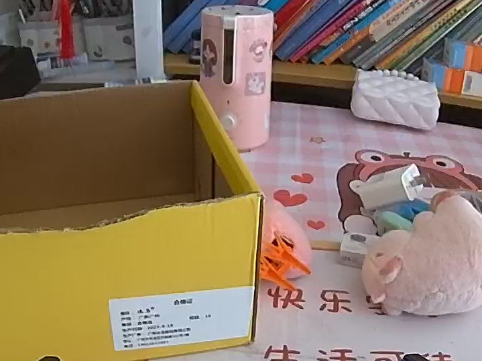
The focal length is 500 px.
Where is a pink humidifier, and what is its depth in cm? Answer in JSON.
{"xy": [237, 35], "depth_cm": 49.8}
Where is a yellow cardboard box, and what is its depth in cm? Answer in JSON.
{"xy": [88, 256], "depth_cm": 26.2}
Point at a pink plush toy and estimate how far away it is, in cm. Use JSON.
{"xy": [438, 268], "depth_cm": 32.6}
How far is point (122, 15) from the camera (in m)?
0.861
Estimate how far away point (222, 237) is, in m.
0.276
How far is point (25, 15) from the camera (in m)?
0.892
